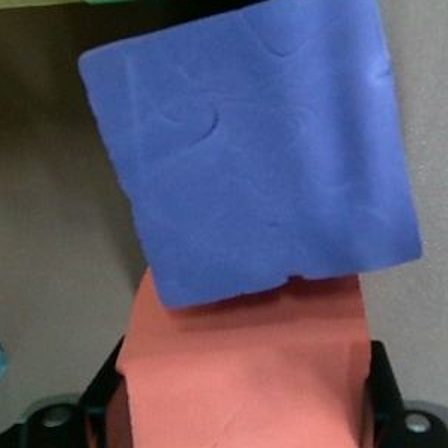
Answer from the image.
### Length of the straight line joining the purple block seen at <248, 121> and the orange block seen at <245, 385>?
Measured in 3D, the distance from the purple block seen at <248, 121> to the orange block seen at <245, 385> is 2.4 inches.

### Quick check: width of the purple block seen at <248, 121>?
The width across the purple block seen at <248, 121> works out to 2.3 inches.

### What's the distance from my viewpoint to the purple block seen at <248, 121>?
Relative to the camera, the purple block seen at <248, 121> sits at a depth of 4.6 inches.

